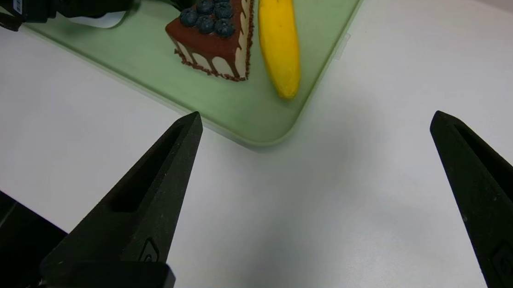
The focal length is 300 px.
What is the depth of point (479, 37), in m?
0.279
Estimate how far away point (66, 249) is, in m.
0.063
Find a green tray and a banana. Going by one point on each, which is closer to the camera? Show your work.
Green tray: pixel (130, 48), depth ≈ 29.8 cm
Banana: pixel (278, 30), depth ≈ 25.1 cm
Comparison: 25.1 < 29.8
Closer: banana
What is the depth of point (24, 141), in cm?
28.4
